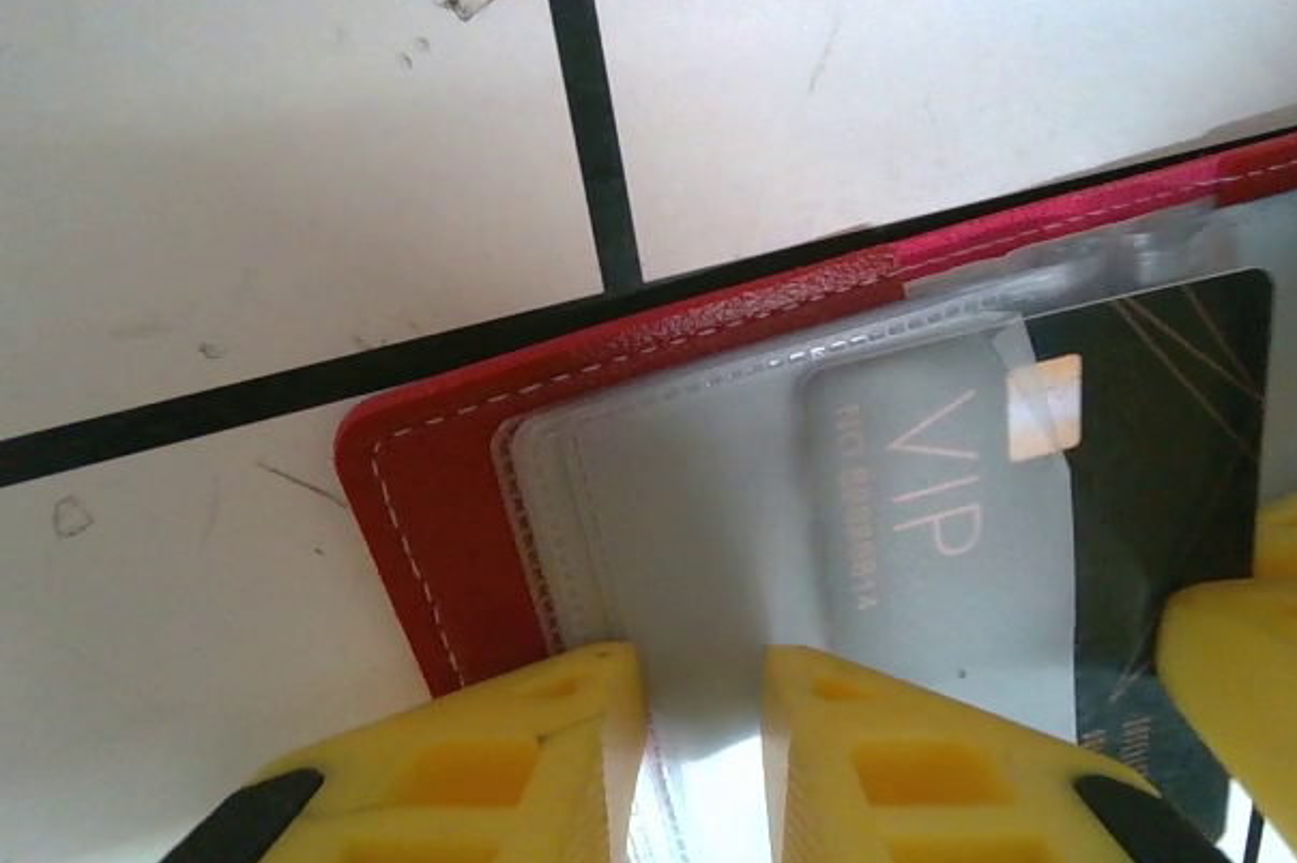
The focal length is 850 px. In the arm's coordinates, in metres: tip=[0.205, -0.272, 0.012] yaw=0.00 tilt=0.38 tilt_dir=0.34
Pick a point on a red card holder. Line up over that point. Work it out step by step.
Red card holder: at (413, 449)
Spot straight below the gripper: (695, 683)
Error right in the picture ~ -0.026 m
Error up in the picture ~ 0.031 m
Picture right, in the arm's axes = (cos(yaw), sin(yaw)) = (cos(0.00), sin(0.00)) = (1.000, 0.000)
Picture up, in the arm's axes = (-sin(yaw), cos(yaw)) = (0.000, 1.000)
Move = error right * picture right + error up * picture up = -0.026 * (1.000, 0.000) + 0.031 * (0.000, 1.000) = (-0.026, 0.031) m
New position = tip + move = (0.205, -0.272) + (-0.026, 0.031) = (0.179, -0.241) m
Distance to move = sqrt((-0.026)**2 + 0.031**2) = 0.040 m
Lined up already (within 0.02 m)? 0.040 >= 0.02, so no
